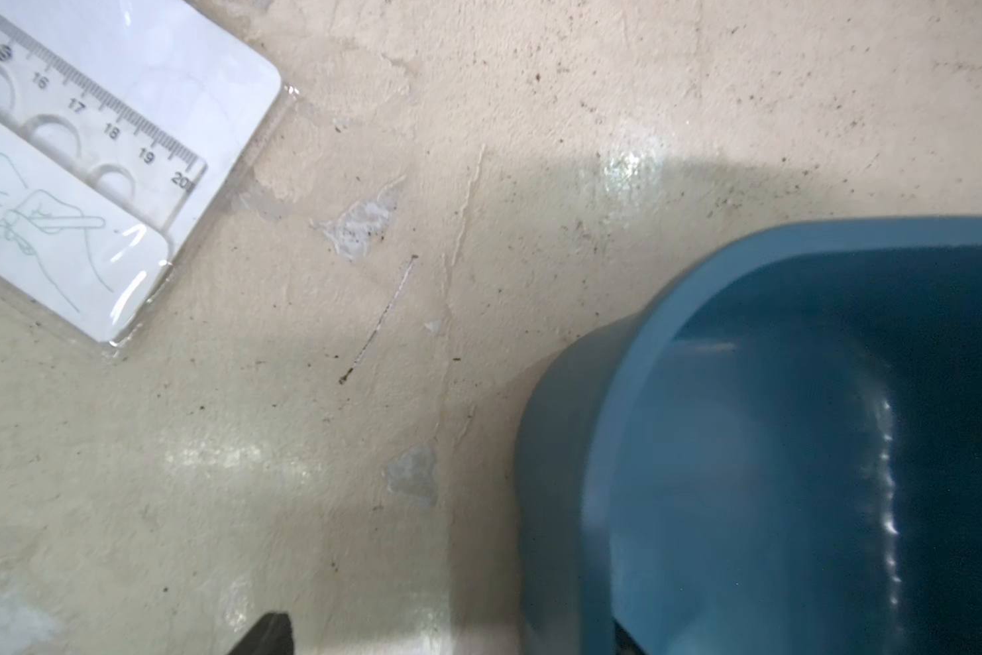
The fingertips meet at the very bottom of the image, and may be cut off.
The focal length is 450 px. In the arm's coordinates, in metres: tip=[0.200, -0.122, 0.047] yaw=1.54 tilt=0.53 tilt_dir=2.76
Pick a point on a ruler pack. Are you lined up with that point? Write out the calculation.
Ruler pack: at (53, 125)
Where the gripper would land: (425, 574)
Offset right in the image ~ -0.091 m
Offset up in the image ~ 0.108 m
Image right, in the arm's axes = (cos(yaw), sin(yaw)) = (cos(1.54), sin(1.54)) = (0.031, 1.000)
Image up, in the arm's axes = (-sin(yaw), cos(yaw)) = (-1.000, 0.031)
Move = offset right * image right + offset up * image up = -0.091 * (0.031, 1.000) + 0.108 * (-1.000, 0.031) = (-0.111, -0.088) m
New position = tip + move = (0.200, -0.122) + (-0.111, -0.088) = (0.089, -0.210) m
Length of the move = sqrt((-0.111)**2 + (-0.088)**2) = 0.142 m
Lined up (within 0.02 m)? 0.142 >= 0.02, so no
